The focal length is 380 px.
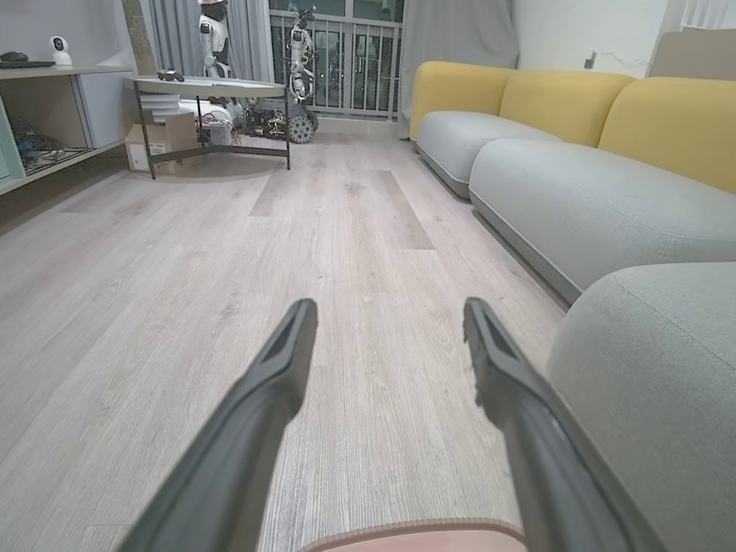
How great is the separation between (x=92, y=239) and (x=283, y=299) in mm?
774

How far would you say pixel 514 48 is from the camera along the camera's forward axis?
2961mm

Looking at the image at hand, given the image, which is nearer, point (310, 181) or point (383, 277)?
point (383, 277)

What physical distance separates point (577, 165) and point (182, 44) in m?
3.008

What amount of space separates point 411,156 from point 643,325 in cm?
244.2

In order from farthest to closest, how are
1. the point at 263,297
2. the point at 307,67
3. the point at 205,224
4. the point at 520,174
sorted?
the point at 307,67 > the point at 205,224 > the point at 520,174 > the point at 263,297

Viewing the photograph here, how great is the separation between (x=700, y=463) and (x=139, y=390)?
88.7 centimetres

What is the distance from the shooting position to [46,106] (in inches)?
62.26

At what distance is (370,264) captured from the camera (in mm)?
1240

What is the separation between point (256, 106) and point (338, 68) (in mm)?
932

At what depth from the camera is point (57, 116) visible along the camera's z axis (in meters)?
1.604

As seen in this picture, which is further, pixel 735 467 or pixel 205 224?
pixel 205 224

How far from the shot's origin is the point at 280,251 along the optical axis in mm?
1294

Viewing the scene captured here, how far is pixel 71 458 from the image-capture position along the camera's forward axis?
62.9 centimetres

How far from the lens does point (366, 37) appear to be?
3330 millimetres

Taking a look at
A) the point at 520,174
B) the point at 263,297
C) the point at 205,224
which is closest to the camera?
the point at 263,297

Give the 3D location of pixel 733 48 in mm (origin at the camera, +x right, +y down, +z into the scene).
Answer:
(1427, -892, 1251)

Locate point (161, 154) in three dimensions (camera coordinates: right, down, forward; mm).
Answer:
(-1034, -612, 1928)

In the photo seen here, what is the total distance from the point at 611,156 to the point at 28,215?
222.1cm

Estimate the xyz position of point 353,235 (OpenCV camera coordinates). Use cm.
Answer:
(-5.7, -15.6, 143.5)

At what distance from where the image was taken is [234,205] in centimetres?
165.6

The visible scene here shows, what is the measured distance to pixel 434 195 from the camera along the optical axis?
1.913m

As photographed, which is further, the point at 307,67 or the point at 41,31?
the point at 307,67
